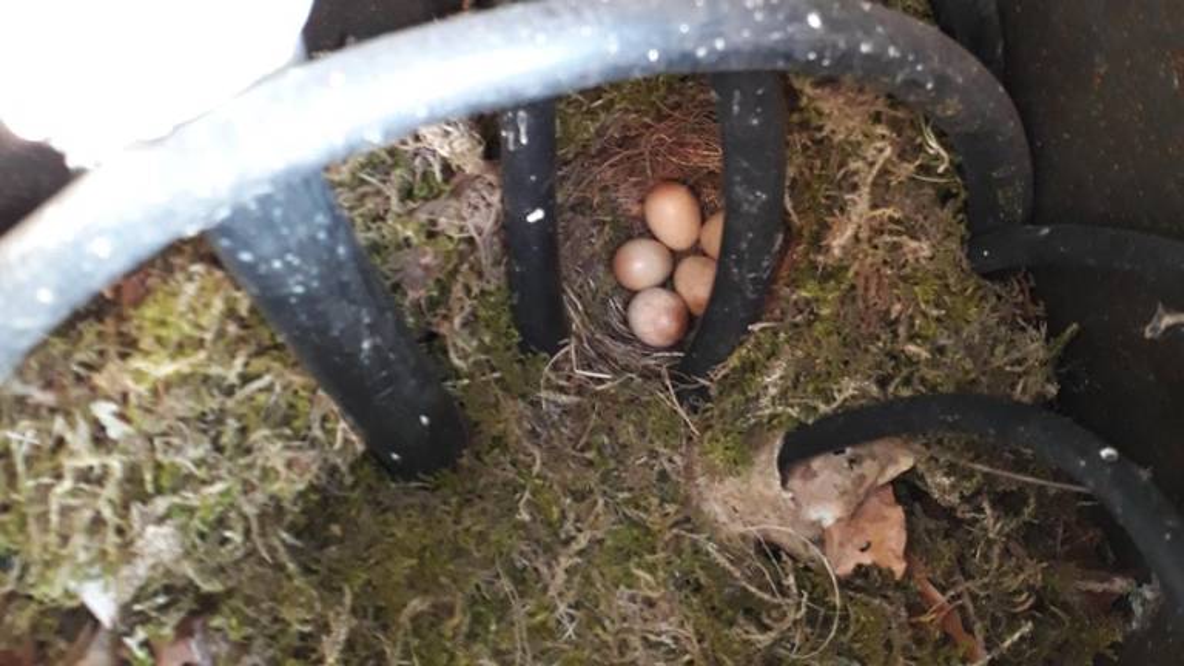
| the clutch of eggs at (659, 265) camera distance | 513 mm |
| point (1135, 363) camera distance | 469 mm |
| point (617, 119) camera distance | 495 mm |
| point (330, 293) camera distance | 422 mm |
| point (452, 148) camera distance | 465 mm |
